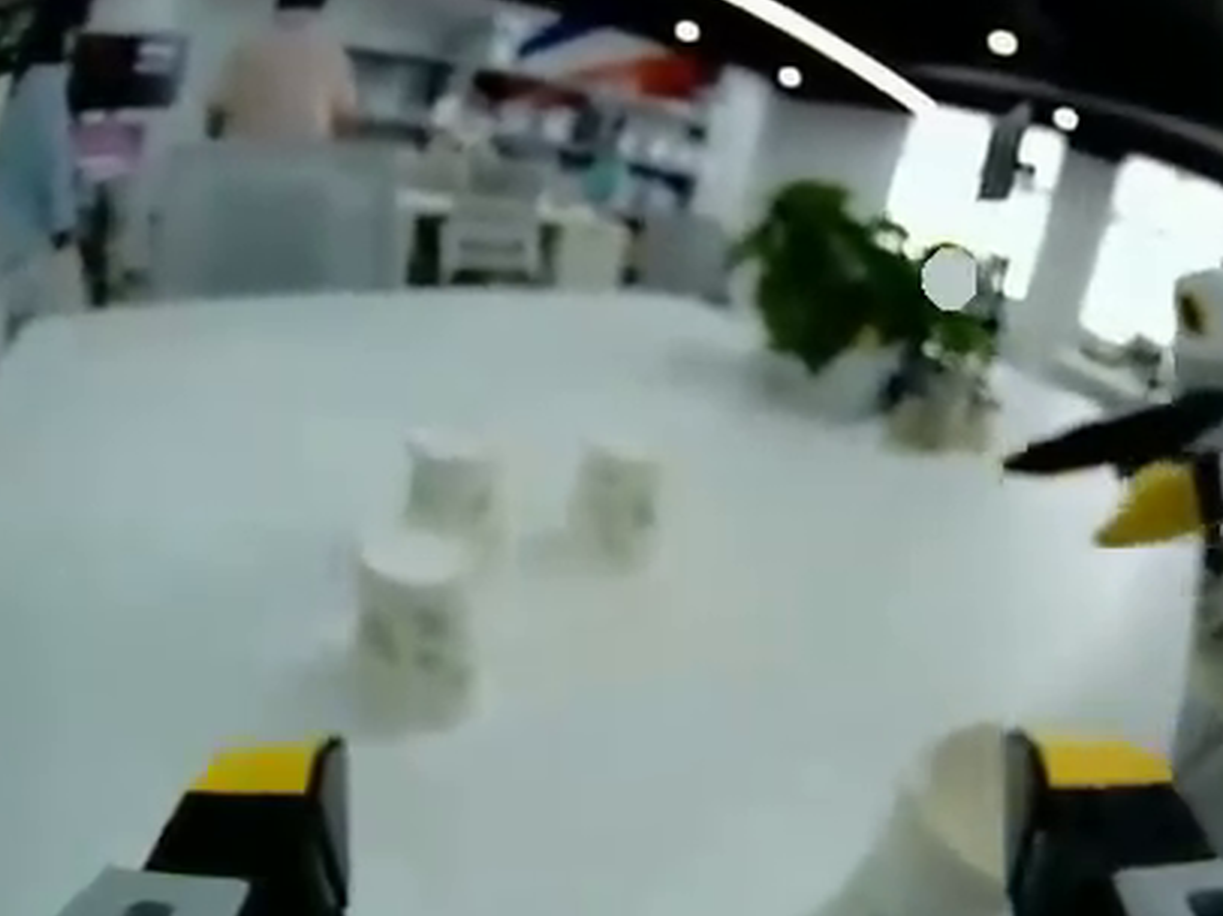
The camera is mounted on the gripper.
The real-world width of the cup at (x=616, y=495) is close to 5.4 cm.
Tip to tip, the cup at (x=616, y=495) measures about 7.7 cm.
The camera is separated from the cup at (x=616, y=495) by 39.4 cm.
